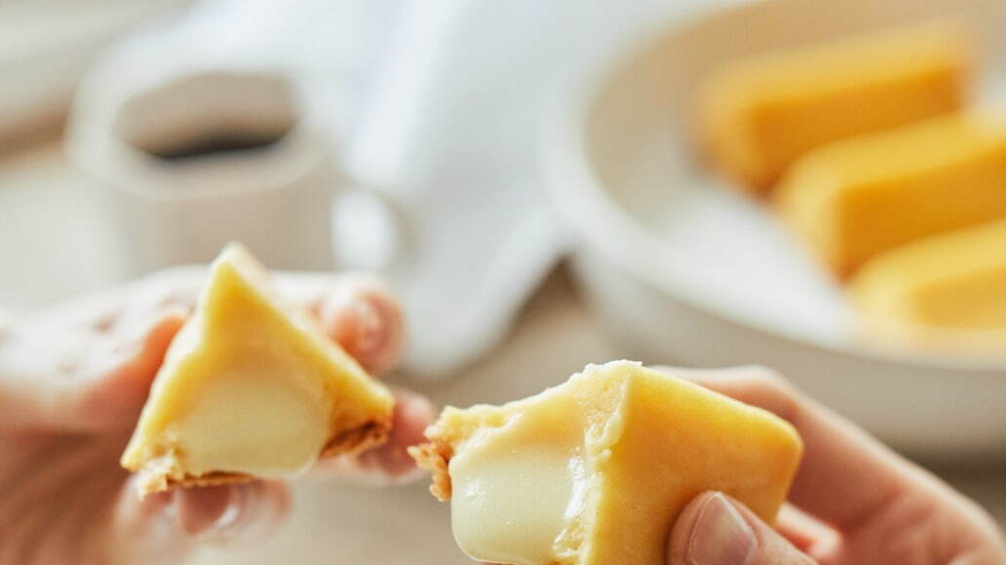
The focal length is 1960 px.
Prompt: From the camera, how far is the broken pastry half at pixel (603, 488) (inches)?
Response: 12.0 inches

Prompt: Actual length of the white espresso cup, please. Give it in inches.
Response: 3.6 inches

Prompt: How much is the width of the triangular pastry slice (inches)?
Response: 1.5 inches

Prompt: Distance from camera: which is greater, the white espresso cup or the triangular pastry slice?
Response: The white espresso cup

